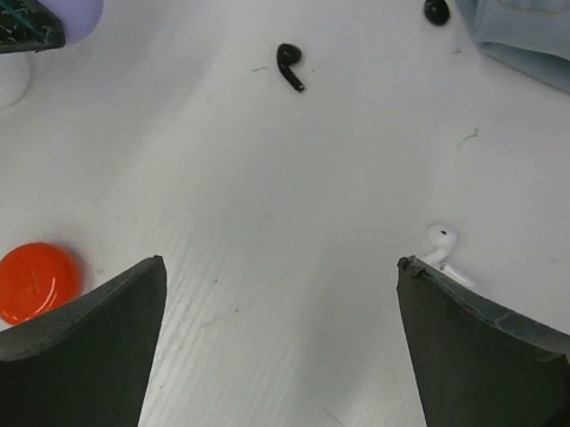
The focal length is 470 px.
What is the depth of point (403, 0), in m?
0.301
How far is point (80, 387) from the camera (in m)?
0.086
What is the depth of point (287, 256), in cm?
26.7
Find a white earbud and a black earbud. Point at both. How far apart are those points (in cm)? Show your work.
White earbud: pixel (442, 236), depth ≈ 25.8 cm
Black earbud: pixel (288, 55), depth ≈ 28.9 cm
Difference across the image ≈ 14.0 cm
Depth difference = 28.9 − 25.8 = 3.1 cm
Distance = √(difference across the image² + depth difference²) = √(14.0² + 3.1²) = 14.3 cm
